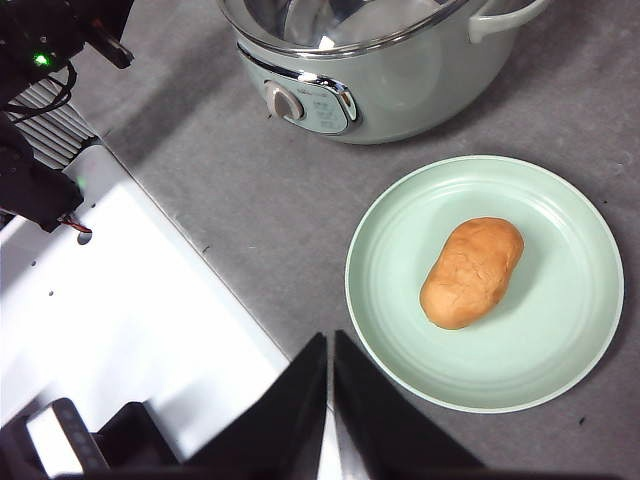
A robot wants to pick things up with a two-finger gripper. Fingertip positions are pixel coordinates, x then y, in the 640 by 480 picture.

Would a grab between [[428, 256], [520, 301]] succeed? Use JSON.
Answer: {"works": true}

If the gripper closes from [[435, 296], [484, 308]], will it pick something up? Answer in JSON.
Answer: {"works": false, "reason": "too_narrow"}

